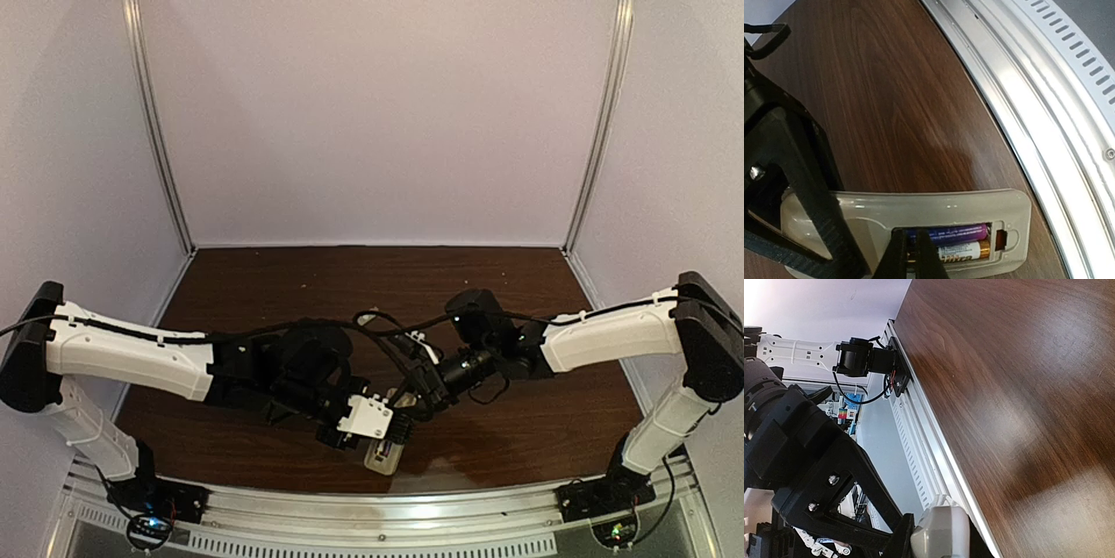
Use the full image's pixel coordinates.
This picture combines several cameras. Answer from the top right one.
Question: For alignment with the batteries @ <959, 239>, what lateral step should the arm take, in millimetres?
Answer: 23 mm to the right.

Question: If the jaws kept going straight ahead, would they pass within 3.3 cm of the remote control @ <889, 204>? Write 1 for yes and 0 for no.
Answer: 1

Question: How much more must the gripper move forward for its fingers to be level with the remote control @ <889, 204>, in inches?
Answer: 0.5 in ahead.

